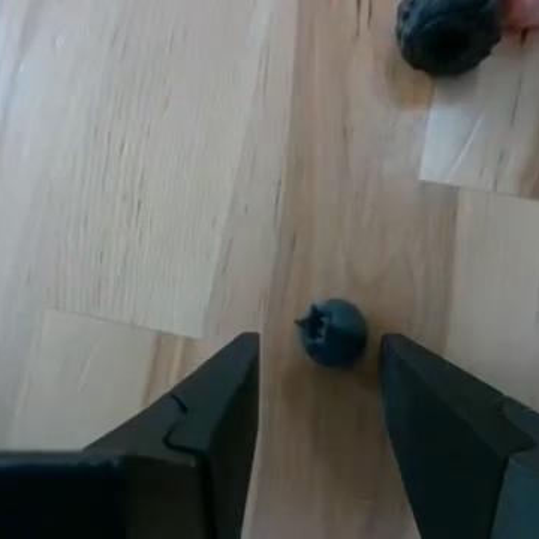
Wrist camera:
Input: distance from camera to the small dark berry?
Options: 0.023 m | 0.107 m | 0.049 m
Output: 0.107 m
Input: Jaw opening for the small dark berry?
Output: 0.015 m
